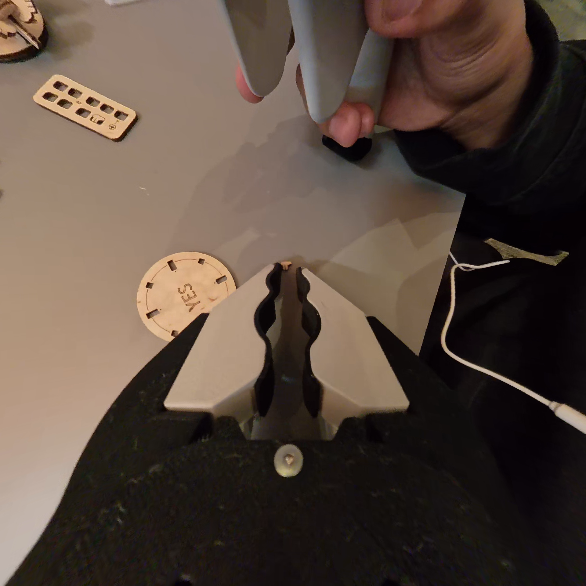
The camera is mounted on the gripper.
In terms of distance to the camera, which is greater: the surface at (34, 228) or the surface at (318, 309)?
The surface at (34, 228).
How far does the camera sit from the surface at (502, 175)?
Estimated at 16.6 cm.
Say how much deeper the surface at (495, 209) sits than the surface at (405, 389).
Just about 15.6 cm.
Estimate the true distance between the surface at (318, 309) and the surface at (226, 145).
Somewhere around 13.7 cm.
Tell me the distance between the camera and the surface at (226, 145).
The depth is 16.6 cm.
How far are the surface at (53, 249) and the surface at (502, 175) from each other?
Best guess: 28.0 cm.
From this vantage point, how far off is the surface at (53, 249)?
13.4 cm or so.
